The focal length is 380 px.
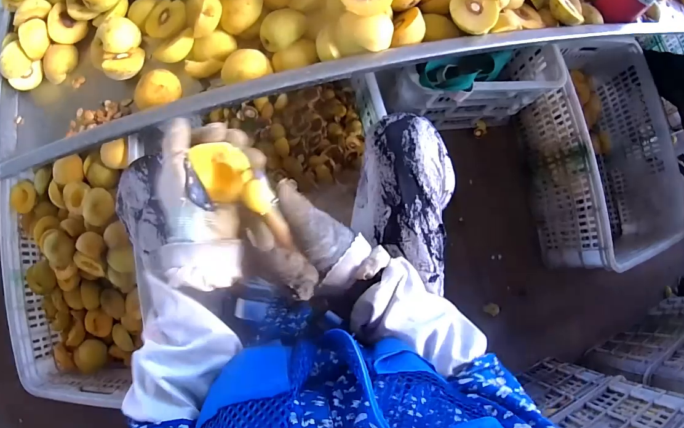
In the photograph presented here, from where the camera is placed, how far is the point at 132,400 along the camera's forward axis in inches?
11.30

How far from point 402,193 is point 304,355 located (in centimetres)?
21.6

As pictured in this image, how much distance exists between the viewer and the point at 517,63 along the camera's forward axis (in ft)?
2.59

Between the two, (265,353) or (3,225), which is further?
(3,225)

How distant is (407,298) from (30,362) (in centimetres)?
74.4

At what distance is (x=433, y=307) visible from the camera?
0.38 m

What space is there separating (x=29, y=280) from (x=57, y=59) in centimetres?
47.4

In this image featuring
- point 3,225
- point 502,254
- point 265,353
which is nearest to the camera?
point 265,353

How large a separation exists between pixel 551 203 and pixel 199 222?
85.3cm

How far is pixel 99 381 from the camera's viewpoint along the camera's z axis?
0.59 m

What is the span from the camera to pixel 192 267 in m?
0.30

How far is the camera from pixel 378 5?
387 mm

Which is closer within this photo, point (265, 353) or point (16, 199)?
point (265, 353)

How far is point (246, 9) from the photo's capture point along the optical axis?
41.4 centimetres

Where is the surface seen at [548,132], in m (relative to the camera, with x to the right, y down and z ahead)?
(0.487, -0.176, 0.774)

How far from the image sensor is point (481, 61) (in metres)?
0.60

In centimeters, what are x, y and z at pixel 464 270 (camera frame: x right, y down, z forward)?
(29.4, 13.8, 86.4)

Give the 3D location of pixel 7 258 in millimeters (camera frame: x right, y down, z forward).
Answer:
(-652, 111, 525)

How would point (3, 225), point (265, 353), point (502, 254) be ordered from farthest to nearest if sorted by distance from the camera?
point (502, 254), point (3, 225), point (265, 353)

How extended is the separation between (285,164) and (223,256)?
14.77 inches

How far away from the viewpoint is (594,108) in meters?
0.88

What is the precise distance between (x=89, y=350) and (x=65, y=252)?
0.24 m
